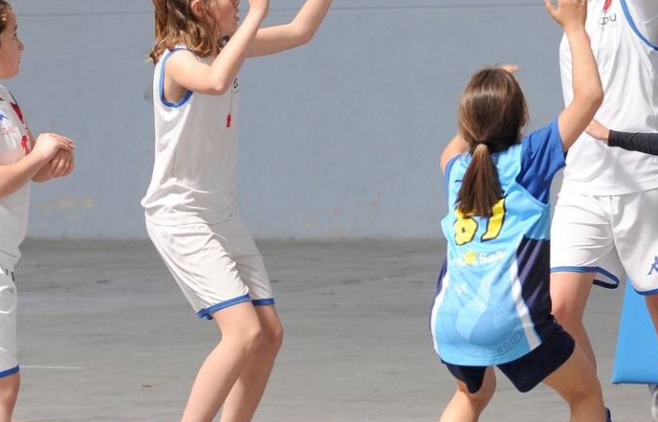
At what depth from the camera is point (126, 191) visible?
33.8 meters

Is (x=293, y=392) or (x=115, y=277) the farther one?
(x=115, y=277)

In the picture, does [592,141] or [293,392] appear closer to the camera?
[592,141]

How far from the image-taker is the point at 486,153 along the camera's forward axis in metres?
9.65

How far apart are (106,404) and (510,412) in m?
1.96

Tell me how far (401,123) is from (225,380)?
20812 millimetres

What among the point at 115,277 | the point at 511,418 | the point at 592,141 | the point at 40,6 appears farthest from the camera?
the point at 40,6

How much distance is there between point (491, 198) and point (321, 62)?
2264 centimetres

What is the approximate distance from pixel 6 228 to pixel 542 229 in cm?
157

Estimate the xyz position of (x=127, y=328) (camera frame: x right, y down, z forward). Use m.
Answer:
(-1.20, 0.70, 21.09)

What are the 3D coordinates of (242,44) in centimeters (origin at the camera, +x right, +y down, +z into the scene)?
(-26, -50, 1059)

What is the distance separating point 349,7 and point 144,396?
53.2 ft

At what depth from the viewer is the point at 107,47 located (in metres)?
33.6

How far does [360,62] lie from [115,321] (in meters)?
10.4

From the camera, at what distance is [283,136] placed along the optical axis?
32.6 metres

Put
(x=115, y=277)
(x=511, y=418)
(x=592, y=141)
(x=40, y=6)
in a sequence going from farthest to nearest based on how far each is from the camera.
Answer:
(x=40, y=6), (x=115, y=277), (x=511, y=418), (x=592, y=141)

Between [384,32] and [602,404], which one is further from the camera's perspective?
[384,32]

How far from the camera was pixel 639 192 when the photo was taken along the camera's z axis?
38.8 feet

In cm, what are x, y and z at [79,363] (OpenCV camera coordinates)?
(-128, 78, 1830)

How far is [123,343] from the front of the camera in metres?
19.8

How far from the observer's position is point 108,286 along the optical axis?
2593cm

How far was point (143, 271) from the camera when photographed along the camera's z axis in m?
28.0

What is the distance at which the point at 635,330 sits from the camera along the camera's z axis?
13.6 metres
